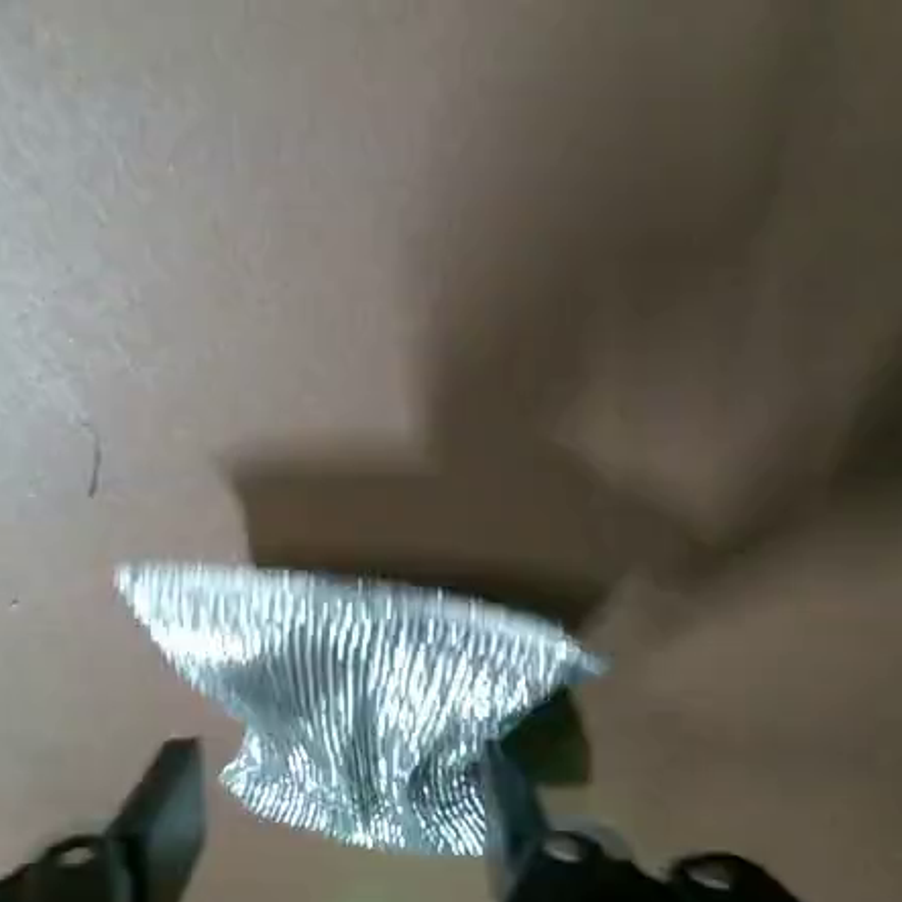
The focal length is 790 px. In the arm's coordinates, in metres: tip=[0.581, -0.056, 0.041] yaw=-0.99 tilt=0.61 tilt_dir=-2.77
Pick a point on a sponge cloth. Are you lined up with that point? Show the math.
Sponge cloth: at (367, 683)
Going straight down, the gripper lands at: (347, 764)
Offset right in the image ≈ 0.003 m
Offset up in the image ≈ 0.022 m
Image right, in the arm's axes = (cos(yaw), sin(yaw)) = (cos(-0.99), sin(-0.99)) = (0.549, -0.836)
Image up, in the arm's axes = (-sin(yaw), cos(yaw)) = (0.836, 0.549)
Move = offset right * image right + offset up * image up = 0.003 * (0.549, -0.836) + 0.022 * (0.836, 0.549) = (0.020, 0.010) m
New position = tip + move = (0.581, -0.056) + (0.020, 0.010) = (0.601, -0.046) m
Length of the move = sqrt(0.020^2 + 0.010^2) = 0.022 m
Lined up (within 0.02 m)? 0.022 >= 0.02, so no
